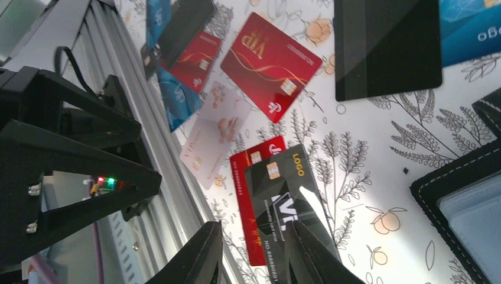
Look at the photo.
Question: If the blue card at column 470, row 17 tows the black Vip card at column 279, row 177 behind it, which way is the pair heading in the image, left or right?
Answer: right

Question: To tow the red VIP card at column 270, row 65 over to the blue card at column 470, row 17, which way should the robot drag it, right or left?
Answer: right

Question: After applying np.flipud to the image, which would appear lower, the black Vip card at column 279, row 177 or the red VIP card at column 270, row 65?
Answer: the red VIP card

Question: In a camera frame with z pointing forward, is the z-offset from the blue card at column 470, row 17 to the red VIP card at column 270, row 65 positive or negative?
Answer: positive

